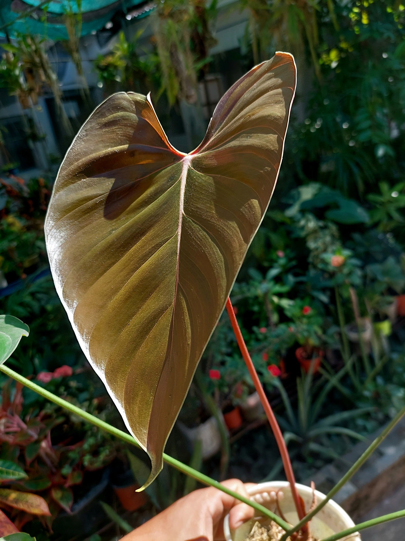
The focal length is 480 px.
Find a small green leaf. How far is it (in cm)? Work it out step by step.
Pixel: (116, 518)
Edges: (100, 502), (131, 531)
Apparent size = √((131 - 100)² + (531 - 502)²) = 42 px
Real size ≈ 6.9 cm
Distance = focal length · real size / apparent size = 480 · 6.9 / 42 = 78.9 cm
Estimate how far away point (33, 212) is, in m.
1.127
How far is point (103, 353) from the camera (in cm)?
35.1
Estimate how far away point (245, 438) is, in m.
1.048
